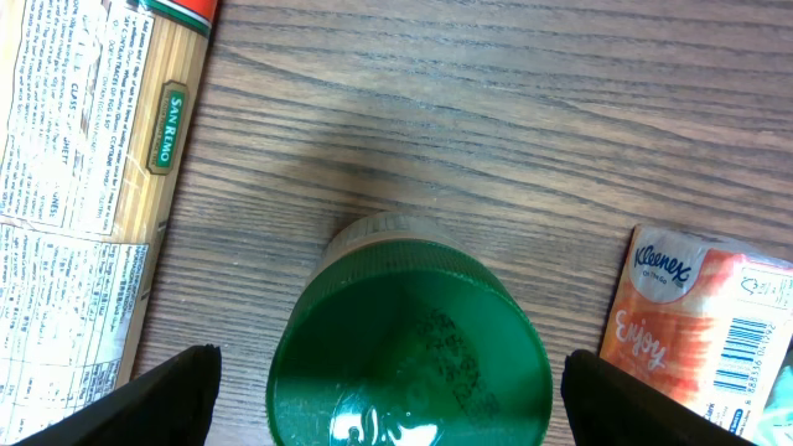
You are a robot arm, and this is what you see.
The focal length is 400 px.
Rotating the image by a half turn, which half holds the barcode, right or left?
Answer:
left
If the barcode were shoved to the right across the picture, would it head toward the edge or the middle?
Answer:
the edge
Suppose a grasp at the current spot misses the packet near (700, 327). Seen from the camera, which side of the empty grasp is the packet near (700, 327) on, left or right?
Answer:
right
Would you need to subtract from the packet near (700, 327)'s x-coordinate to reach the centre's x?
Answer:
yes
